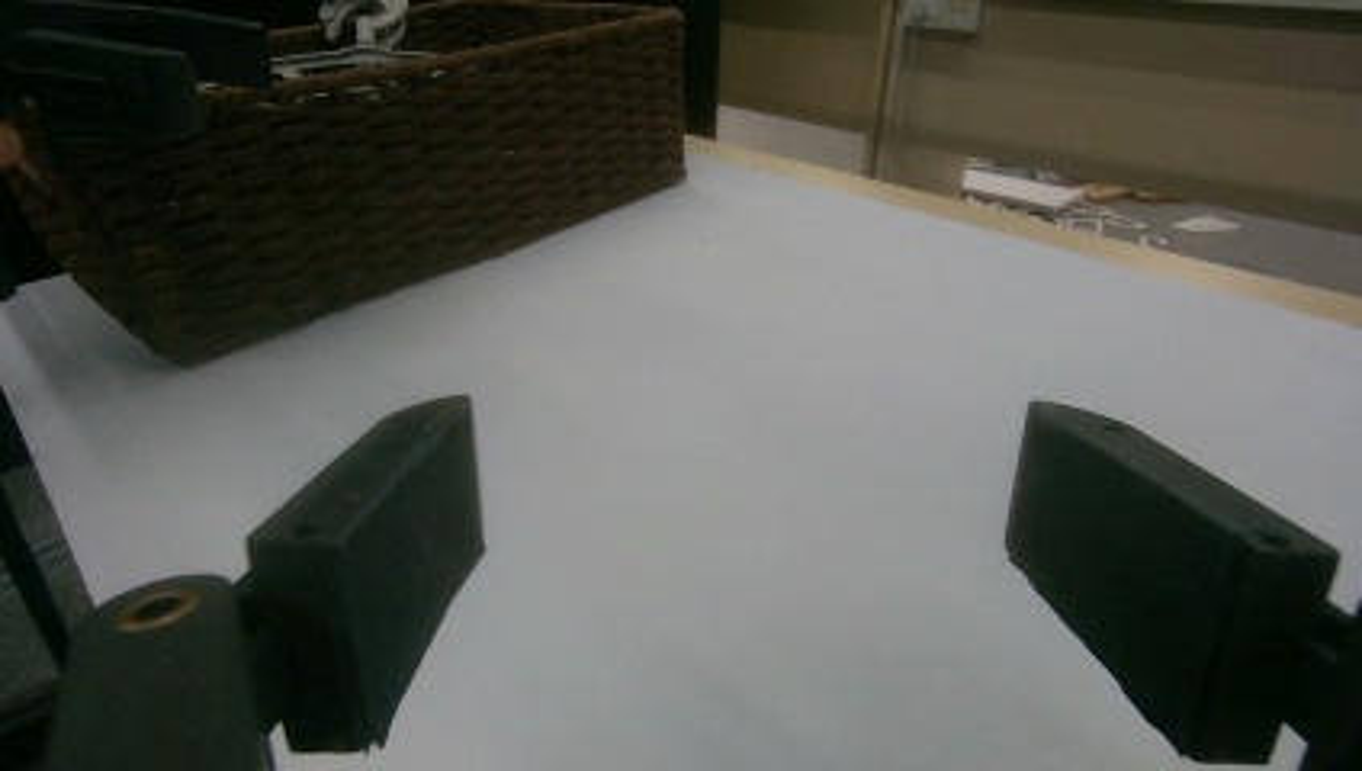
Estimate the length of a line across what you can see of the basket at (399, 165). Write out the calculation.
Physical size ≈ 11.6 cm
Opposite edges: (336, 72), (402, 284)
Size in the image = √((402 − 336)² + (284 − 72)²) = 222 px
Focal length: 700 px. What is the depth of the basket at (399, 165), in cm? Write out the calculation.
Depth = focal length × physical size ÷ size in the image = 700 × 11.6 ÷ 222 = 36.6 cm
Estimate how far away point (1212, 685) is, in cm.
6.8
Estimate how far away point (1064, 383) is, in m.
0.33
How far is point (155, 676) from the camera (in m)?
0.05
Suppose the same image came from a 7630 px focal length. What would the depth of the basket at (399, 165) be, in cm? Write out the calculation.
Depth = focal length × physical size ÷ size in the image = 7630 × 11.6 ÷ 222 = 398.7 cm
